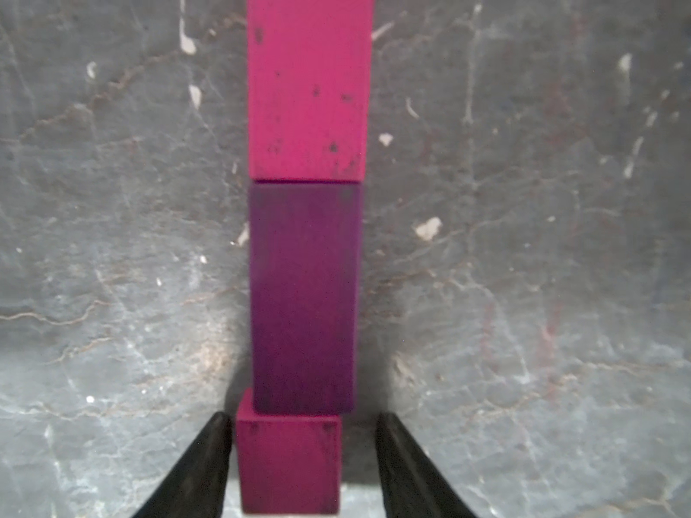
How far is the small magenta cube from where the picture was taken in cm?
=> 8.3
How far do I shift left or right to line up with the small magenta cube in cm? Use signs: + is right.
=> -0.6
